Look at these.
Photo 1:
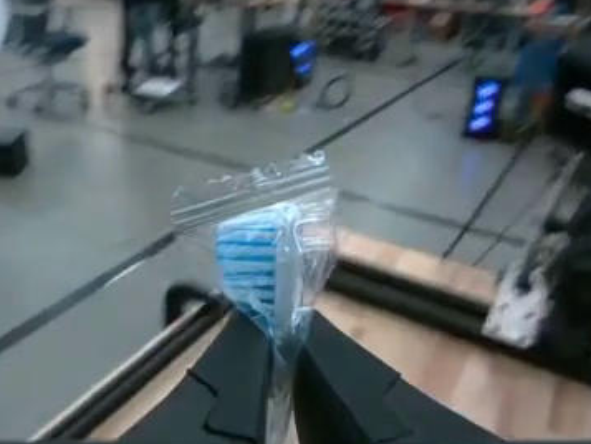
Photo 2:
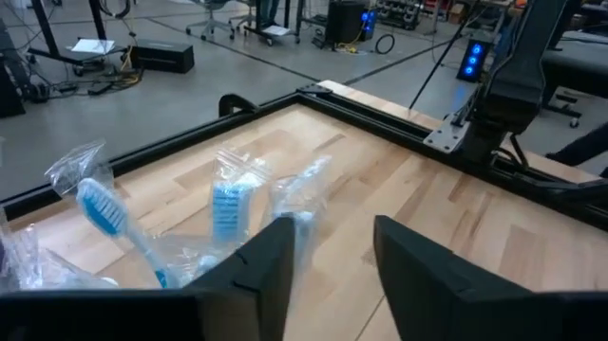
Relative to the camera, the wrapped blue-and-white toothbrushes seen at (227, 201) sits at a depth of 0.6 feet.
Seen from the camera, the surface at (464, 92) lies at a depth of 11.1 feet.
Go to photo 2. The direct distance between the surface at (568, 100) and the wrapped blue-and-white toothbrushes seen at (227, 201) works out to 14.2 feet.
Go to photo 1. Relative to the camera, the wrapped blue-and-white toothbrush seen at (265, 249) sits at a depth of 0.3 feet.
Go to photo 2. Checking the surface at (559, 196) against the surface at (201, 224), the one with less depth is the surface at (201, 224).
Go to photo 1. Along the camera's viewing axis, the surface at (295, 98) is 15.9 feet out.
